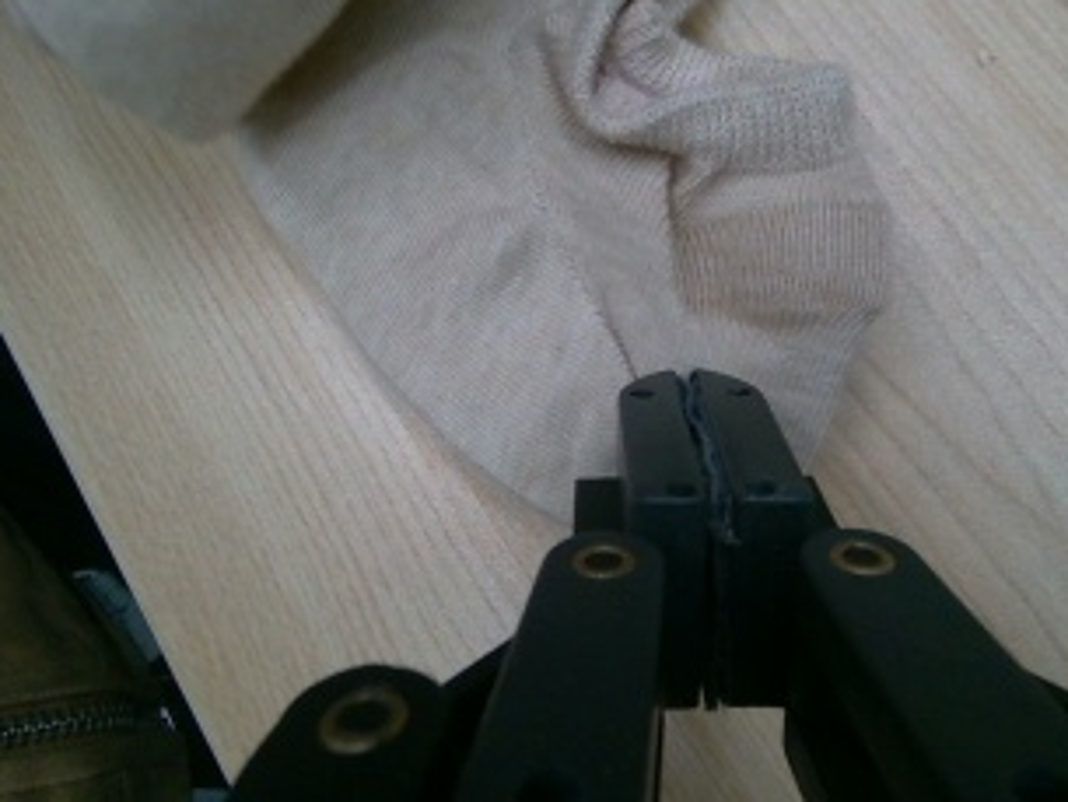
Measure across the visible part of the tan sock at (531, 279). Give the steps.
Real span ≈ 7.0 cm
Edges: (417, 405), (733, 58)
Span in pixels = √((733 - 417)² + (405 - 58)²) = 469 px
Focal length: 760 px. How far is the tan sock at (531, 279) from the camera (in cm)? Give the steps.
Depth = focal length × real span / span in pixels = 760 × 7.0 / 469 = 11.3 cm
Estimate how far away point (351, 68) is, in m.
0.133
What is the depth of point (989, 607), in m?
0.104
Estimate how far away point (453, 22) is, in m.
0.129
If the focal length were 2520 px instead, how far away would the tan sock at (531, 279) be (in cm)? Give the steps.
Depth = focal length × real span / span in pixels = 2520 × 7.0 / 469 = 37.6 cm
